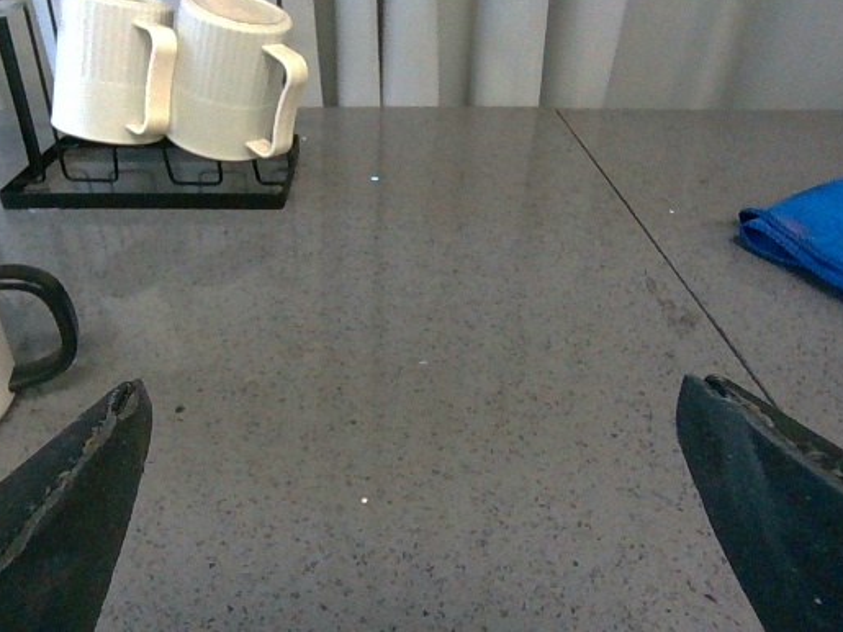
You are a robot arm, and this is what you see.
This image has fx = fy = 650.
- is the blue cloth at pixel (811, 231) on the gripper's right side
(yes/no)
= Yes.
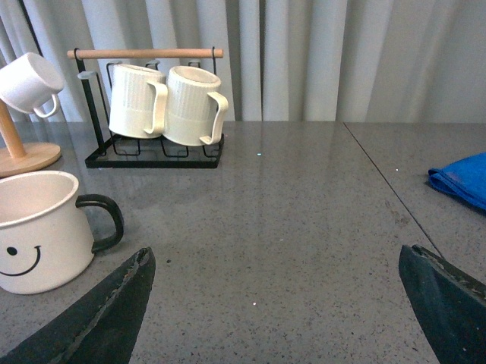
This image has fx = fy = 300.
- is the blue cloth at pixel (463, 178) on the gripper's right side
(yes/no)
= Yes.
